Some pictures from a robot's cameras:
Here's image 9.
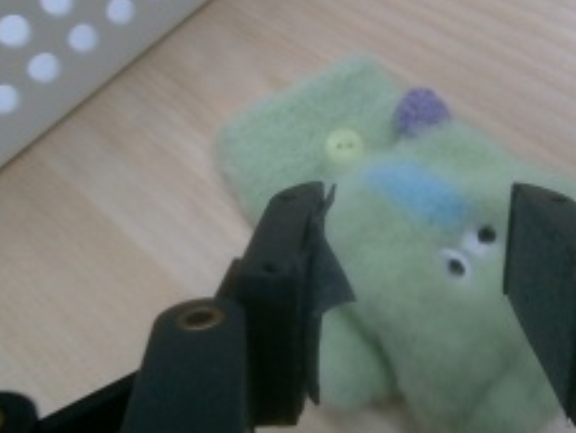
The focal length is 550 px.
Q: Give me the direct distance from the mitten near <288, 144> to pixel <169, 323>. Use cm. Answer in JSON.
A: {"value_cm": 9.8}
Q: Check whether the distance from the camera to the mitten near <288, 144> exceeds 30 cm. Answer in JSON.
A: {"value": false}
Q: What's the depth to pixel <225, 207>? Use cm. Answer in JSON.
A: {"value_cm": 17.1}
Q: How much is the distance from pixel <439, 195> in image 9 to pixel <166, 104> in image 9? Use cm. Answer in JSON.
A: {"value_cm": 10.4}
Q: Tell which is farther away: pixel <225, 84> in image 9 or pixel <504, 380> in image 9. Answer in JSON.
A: {"value": "pixel <225, 84> in image 9"}
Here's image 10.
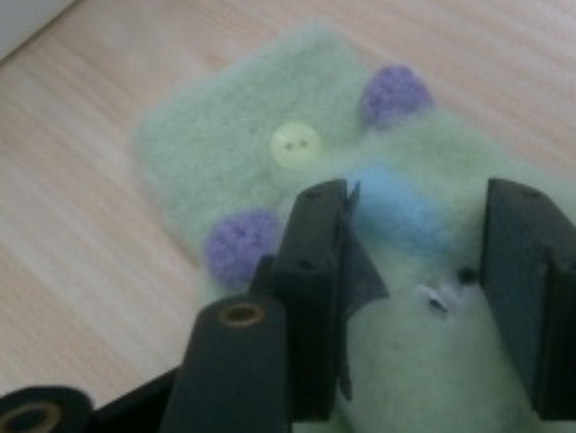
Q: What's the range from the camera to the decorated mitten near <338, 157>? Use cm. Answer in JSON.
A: {"value_cm": 11.1}
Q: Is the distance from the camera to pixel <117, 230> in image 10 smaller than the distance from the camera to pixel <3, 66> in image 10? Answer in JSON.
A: {"value": true}
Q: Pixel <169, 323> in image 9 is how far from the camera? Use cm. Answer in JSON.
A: {"value_cm": 7.0}
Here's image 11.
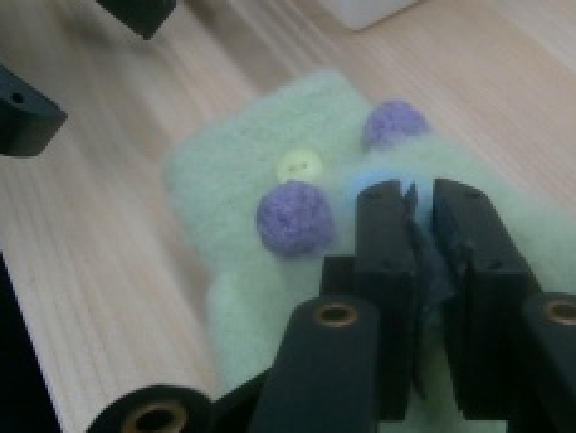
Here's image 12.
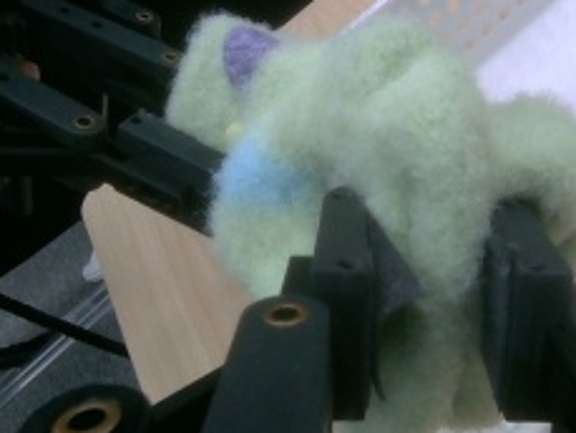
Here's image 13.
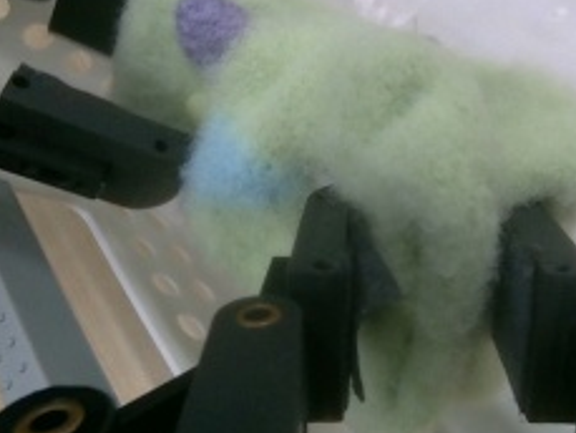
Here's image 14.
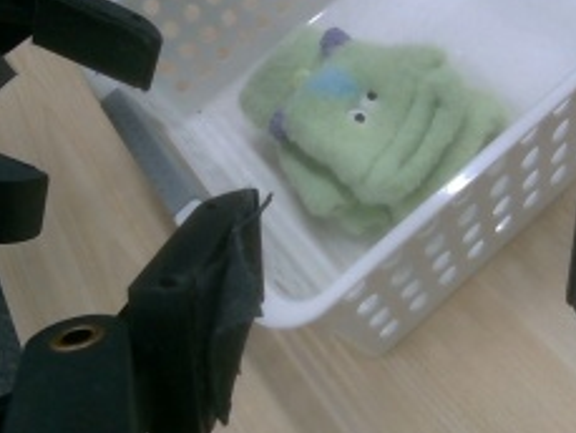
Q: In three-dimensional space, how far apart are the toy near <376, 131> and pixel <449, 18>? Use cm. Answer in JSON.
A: {"value_cm": 11.5}
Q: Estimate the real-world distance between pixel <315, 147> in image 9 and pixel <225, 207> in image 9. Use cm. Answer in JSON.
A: {"value_cm": 3.4}
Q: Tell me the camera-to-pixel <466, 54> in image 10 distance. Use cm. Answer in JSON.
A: {"value_cm": 14.2}
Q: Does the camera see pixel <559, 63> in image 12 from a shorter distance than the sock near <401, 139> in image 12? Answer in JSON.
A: {"value": false}
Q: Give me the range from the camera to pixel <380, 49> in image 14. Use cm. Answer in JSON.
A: {"value_cm": 23.3}
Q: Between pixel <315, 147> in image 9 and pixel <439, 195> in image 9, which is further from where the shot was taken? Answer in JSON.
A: {"value": "pixel <315, 147> in image 9"}
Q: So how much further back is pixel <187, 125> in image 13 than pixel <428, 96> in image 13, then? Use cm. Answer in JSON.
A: {"value_cm": 3.2}
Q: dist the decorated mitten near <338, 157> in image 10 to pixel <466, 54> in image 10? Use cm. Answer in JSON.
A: {"value_cm": 5.9}
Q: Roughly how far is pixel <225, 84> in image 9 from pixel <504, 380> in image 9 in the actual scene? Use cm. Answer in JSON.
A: {"value_cm": 13.1}
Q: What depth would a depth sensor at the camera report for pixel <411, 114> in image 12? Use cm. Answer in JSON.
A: {"value_cm": 8.3}
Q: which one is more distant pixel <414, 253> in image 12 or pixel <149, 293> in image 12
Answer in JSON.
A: {"value": "pixel <149, 293> in image 12"}
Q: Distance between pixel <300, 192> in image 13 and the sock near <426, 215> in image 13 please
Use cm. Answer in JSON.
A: {"value_cm": 2.4}
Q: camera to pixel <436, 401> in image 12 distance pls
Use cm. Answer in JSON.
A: {"value_cm": 8.7}
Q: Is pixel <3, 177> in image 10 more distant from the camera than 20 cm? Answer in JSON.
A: {"value": false}
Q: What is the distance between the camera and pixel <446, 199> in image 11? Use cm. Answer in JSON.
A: {"value_cm": 9.0}
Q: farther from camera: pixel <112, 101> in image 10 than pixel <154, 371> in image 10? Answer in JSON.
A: {"value": true}
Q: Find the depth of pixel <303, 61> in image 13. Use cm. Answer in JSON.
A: {"value_cm": 9.3}
